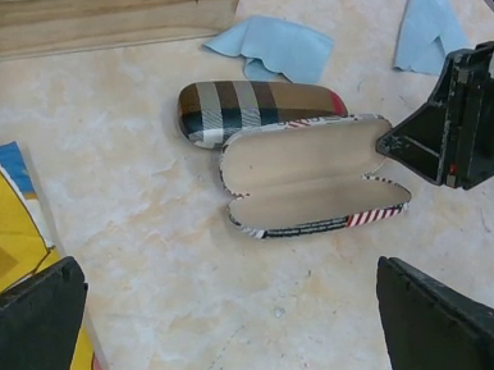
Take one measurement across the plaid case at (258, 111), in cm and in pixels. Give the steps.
Real span: about 15.5 cm
Edge pixels: (179, 117), (345, 106)
Span in the image = sqrt((345 - 179)^2 + (117 - 106)^2) = 166 px
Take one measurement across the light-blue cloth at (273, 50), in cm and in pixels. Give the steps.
Real span: about 12.2 cm
Edge pixels: (211, 40), (327, 60)
Span in the image = sqrt((327 - 211)^2 + (60 - 40)^2) = 118 px
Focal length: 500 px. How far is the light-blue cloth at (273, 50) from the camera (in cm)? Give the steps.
Distance = focal length * real span / span in the image = 500 * 12.2 / 118 = 51.7 cm
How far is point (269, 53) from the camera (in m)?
0.498
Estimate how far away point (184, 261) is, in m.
0.400
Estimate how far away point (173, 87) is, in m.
0.465
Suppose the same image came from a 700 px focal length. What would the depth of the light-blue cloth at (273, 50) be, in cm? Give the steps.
Distance = focal length * real span / span in the image = 700 * 12.2 / 118 = 72.4 cm
